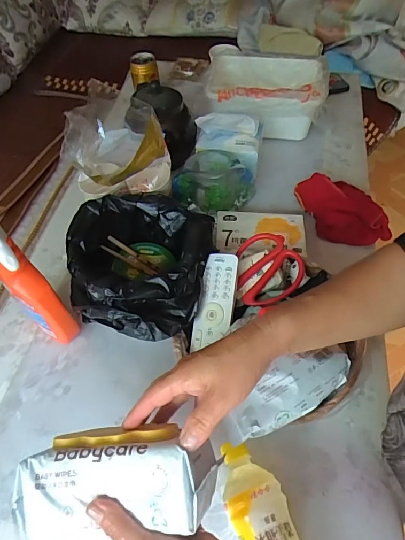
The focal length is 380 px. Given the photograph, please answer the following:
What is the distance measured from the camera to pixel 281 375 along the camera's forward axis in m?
0.43

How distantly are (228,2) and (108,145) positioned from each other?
58.05 inches

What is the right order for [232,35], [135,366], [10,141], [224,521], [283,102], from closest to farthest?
1. [224,521]
2. [135,366]
3. [283,102]
4. [10,141]
5. [232,35]

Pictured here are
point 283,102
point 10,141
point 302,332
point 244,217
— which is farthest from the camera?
point 10,141

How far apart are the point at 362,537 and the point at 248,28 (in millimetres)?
1817

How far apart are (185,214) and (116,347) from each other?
22.3 cm

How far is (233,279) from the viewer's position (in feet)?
1.66

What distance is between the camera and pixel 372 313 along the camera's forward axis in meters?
0.36

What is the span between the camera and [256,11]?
5.465 ft

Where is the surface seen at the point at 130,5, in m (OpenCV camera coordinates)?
(-0.306, -1.126, 1.615)

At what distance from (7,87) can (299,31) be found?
3.759 ft

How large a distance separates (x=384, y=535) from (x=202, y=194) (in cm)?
52.6

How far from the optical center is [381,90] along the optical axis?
152.5 centimetres

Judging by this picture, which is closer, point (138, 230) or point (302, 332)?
point (302, 332)

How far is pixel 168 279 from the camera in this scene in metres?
0.48

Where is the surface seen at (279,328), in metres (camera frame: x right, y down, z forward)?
(0.067, 0.051, 0.331)

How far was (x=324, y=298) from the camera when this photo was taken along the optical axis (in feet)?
1.16

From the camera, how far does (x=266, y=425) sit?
0.41 m

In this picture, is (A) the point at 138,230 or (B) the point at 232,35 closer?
(A) the point at 138,230

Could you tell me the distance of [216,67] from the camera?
0.83m

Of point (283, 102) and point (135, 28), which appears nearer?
point (283, 102)

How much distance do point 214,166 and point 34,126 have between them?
1.11 meters

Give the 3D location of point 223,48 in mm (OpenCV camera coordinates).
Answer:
(45, -483, 830)
